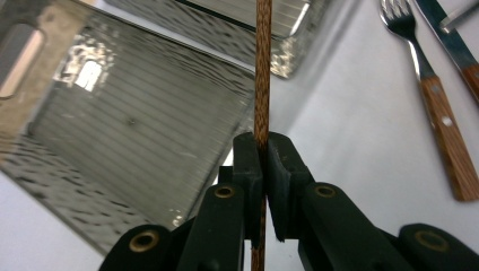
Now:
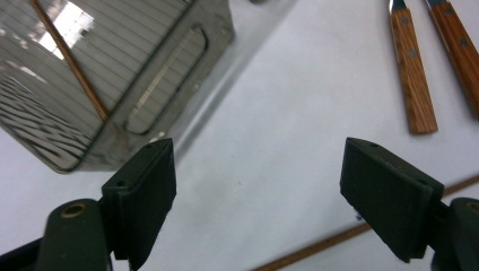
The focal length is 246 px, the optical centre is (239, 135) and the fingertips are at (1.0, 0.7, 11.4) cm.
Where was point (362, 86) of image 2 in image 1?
[398, 154]
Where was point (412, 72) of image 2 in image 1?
[450, 141]
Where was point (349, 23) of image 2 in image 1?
[378, 91]
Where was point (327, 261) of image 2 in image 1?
out of view
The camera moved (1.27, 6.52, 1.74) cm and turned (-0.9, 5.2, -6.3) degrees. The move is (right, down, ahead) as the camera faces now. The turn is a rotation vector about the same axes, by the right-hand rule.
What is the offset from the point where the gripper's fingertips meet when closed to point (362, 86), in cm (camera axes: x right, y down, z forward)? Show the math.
In image 1: (398, 154)
Lens distortion: small
Without the rotation = (398, 154) rotated by (0.9, -5.2, 6.3) degrees = (365, 164)
Shift in y = 164 − 86 = 78 px
Pixels from centre = 164 − 135 = 29 px
Depth = (focal length × move down − pixels from centre × move ahead) / shift = (246 × 6.52 − 29 × 1.74) / 78 = (1603.92 − 50.46) / 78 = 1553.46 / 78 = 19.9 cm
Right of the camera = (x − centre x) × depth / focal length = (362 − 239) × 19.9 / 246 = 9.9 cm
Down from the camera = (y − centre y) × depth / focal length = (86 − 135) × 19.9 / 246 = -4.0 cm
Offset = (right, down, depth) − fingertips = (9.9, -4.0, 19.9) − (1.0, 0.7, 11.4) = (8.9, -4.7, 8.5) cm
Is that point where the fingertips would close? no
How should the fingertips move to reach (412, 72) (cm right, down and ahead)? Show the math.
In image 1: (450, 141)
Lens distortion: small
Without the rotation = (450, 141) rotated by (0.9, -5.2, 6.3) degrees = (412, 157)
Shift in y = 157 − 72 = 85 px
Pixels from centre = 157 − 135 = 22 px
Depth = (focal length × move down − pixels from centre × move ahead) / shift = (246 × 6.52 − 22 × 1.74) / 85 = (1603.92 − 38.28) / 85 = 1565.64 / 85 = 18.4 cm
Right of the camera ≈ 13.1 cm
Down from the camera ≈ -4.8 cm
Offset = (right, down, depth) − fingertips = (13.1, -4.8, 18.4) − (1.0, 0.7, 11.4) = (12.1, -5.5, 7.0) cm
Is that point where the fingertips would close? no
